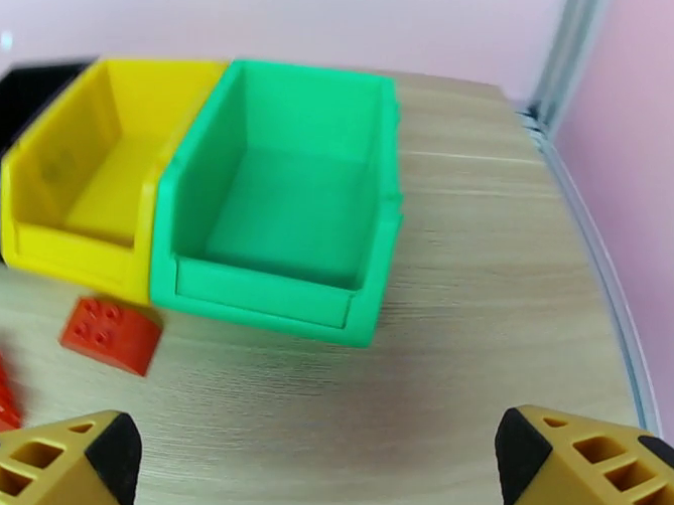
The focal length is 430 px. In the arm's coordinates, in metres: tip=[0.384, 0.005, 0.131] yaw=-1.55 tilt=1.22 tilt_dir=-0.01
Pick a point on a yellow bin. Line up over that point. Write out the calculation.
Yellow bin: pixel (94, 175)
Where the gripper would land: (301, 494)
Error right in the image ≈ -0.173 m
Error up in the image ≈ 0.222 m
Image right, in the arm's axes = (cos(yaw), sin(yaw)) = (cos(-1.55), sin(-1.55)) = (0.021, -1.000)
Image up, in the arm's axes = (-sin(yaw), cos(yaw)) = (1.000, 0.021)
Move = error right × image right + error up × image up = -0.173 × (0.021, -1.000) + 0.222 × (1.000, 0.021) = (0.218, 0.178) m
Target = tip + move = (0.384, 0.005) + (0.218, 0.178) = (0.602, 0.183) m
Distance to move = √(0.218² + 0.178²) = 0.281 m
Already lined up (within 0.02 m)? 0.281 ≥ 0.02, so no
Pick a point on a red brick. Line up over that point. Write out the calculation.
Red brick: pixel (111, 333)
Where the gripper would land: (301, 494)
Error right in the image ≈ -0.109 m
Error up in the image ≈ 0.078 m
Image right, in the arm's axes = (cos(yaw), sin(yaw)) = (cos(-1.55), sin(-1.55)) = (0.021, -1.000)
Image up, in the arm's axes = (-sin(yaw), cos(yaw)) = (1.000, 0.021)
Move = error right × image right + error up × image up = -0.109 × (0.021, -1.000) + 0.078 × (1.000, 0.021) = (0.076, 0.111) m
Target = tip + move = (0.384, 0.005) + (0.076, 0.111) = (0.460, 0.116) m
Distance to move = √(0.076² + 0.111²) = 0.135 m
Already lined up (within 0.02 m)? 0.135 ≥ 0.02, so no
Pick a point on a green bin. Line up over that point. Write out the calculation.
Green bin: pixel (285, 206)
Where the gripper would land: (301, 494)
Error right in the image ≈ -0.013 m
Error up in the image ≈ 0.193 m
Image right, in the arm's axes = (cos(yaw), sin(yaw)) = (cos(-1.55), sin(-1.55)) = (0.021, -1.000)
Image up, in the arm's axes = (-sin(yaw), cos(yaw)) = (1.000, 0.021)
Move = error right × image right + error up × image up = -0.013 × (0.021, -1.000) + 0.193 × (1.000, 0.021) = (0.193, 0.017) m
Target = tip + move = (0.384, 0.005) + (0.193, 0.017) = (0.577, 0.022) m
Distance to move = √(0.193² + 0.017²) = 0.194 m
Already lined up (within 0.02 m)? 0.194 ≥ 0.02, so no
